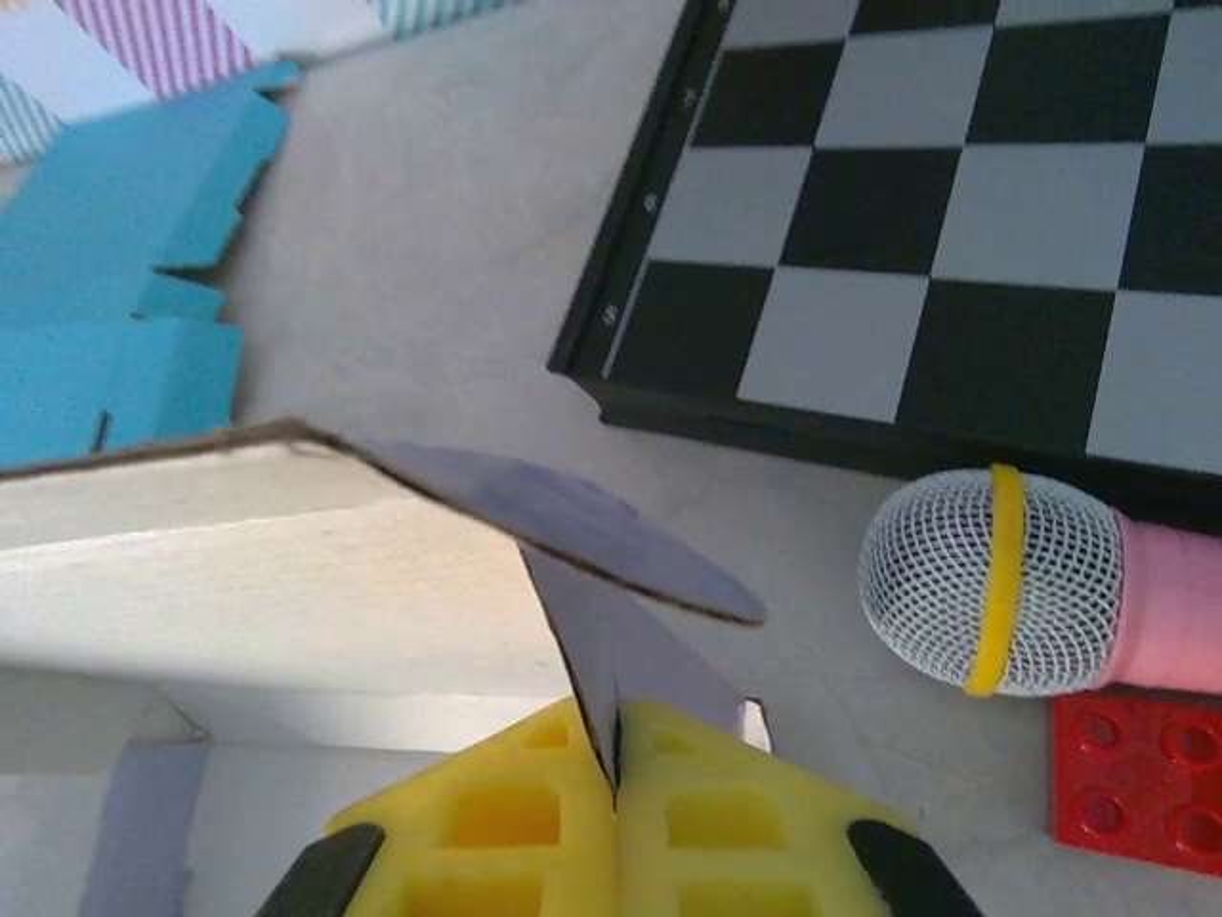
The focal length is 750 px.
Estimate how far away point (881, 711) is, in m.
0.194
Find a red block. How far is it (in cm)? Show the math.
Position in the image: (1135, 759)
Opposite edges: (1136, 696), (1136, 858)
Size in pixels = 858 - 696 = 162 px
Actual size: about 3.2 cm
Depth = focal length * actual size / size in pixels = 750 * 3.2 / 162 = 14.8 cm
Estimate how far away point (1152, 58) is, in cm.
18.2
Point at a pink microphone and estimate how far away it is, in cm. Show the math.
Position in the image: (1007, 583)
Opposite edges: (1040, 476), (1040, 694)
Size in pixels = 694 - 476 = 218 px
Actual size: about 4.5 cm
Depth = focal length * actual size / size in pixels = 750 * 4.5 / 218 = 15.5 cm
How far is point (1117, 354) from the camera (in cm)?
16.3
